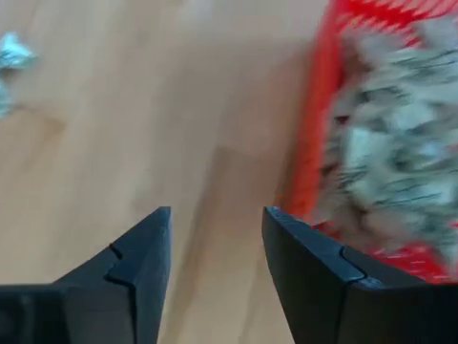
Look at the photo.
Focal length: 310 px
<question>To aim the TCP right at the small red basket at x=388, y=15, is that up or down in the image?</question>
<answer>up</answer>
<question>I need to center on the small red basket at x=388, y=15. Shift left or right?</question>
<answer>right</answer>
<question>Tell me the along-axis distance from the gripper's tips to the small red basket at x=388, y=15. [cm]</question>
<answer>9.3</answer>
